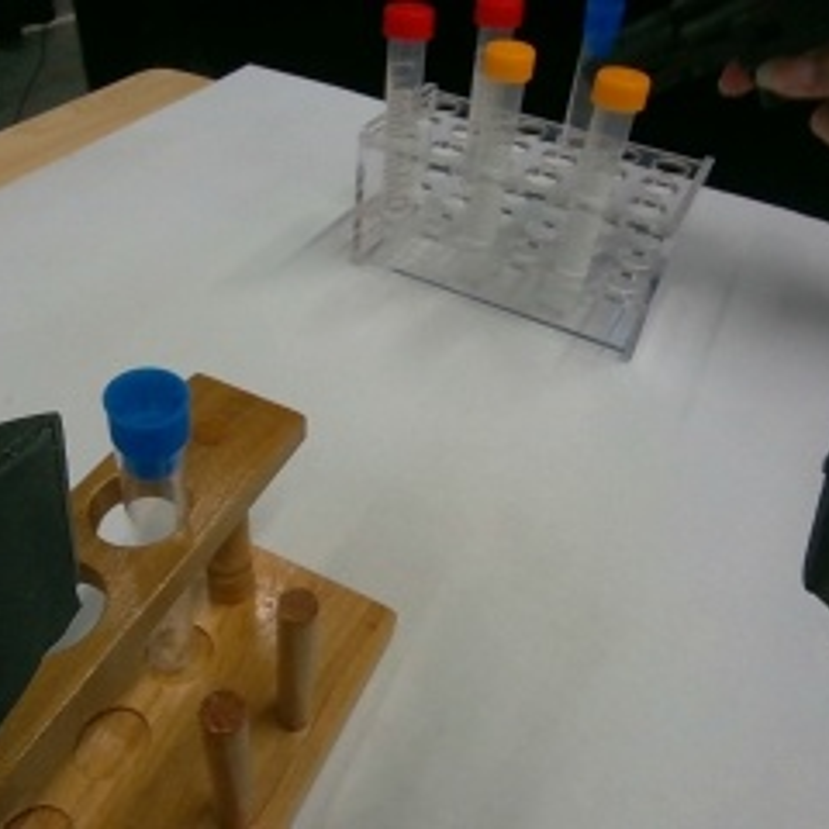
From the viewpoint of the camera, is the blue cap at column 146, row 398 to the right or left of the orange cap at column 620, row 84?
left
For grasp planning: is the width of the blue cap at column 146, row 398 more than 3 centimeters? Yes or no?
No
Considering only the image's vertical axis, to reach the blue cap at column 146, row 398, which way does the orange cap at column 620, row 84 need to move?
down
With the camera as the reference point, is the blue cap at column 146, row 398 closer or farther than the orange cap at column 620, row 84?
closer
